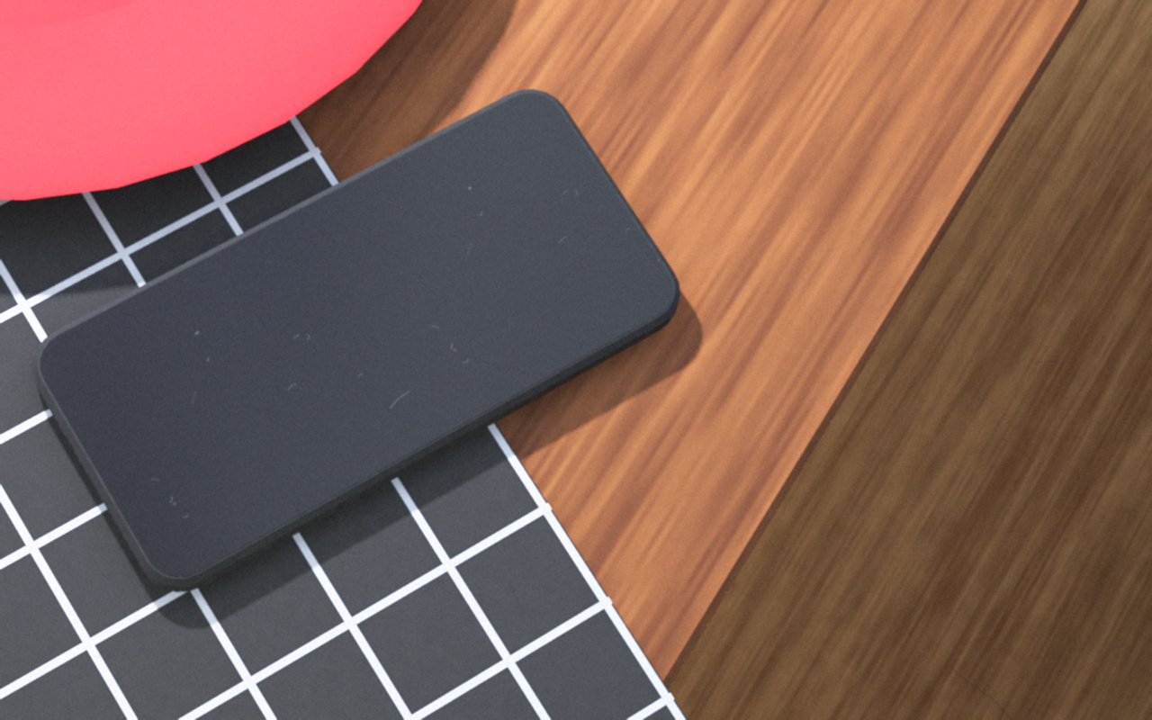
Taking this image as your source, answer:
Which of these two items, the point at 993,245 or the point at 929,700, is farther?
the point at 993,245

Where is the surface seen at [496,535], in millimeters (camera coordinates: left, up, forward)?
(19, -42, 601)

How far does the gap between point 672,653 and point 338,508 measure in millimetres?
87

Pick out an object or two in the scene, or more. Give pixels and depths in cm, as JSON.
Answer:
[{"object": "phone", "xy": [353, 337], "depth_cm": 60.5}]

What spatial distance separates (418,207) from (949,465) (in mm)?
713

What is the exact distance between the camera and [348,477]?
1.947ft

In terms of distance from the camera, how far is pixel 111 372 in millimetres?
597

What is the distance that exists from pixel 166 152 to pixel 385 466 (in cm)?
9.4

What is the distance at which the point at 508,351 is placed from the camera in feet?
2.00

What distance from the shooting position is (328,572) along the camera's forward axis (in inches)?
23.37

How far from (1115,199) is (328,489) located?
0.84 metres

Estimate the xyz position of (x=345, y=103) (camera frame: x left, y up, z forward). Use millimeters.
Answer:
(59, 66, 637)

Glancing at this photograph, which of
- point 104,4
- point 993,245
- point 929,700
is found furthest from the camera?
point 993,245

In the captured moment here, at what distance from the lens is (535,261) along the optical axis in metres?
0.62

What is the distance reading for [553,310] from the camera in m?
0.61

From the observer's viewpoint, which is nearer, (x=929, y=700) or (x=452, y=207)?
(x=452, y=207)

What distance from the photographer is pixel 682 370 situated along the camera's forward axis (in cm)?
62.1

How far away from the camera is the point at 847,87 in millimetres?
652
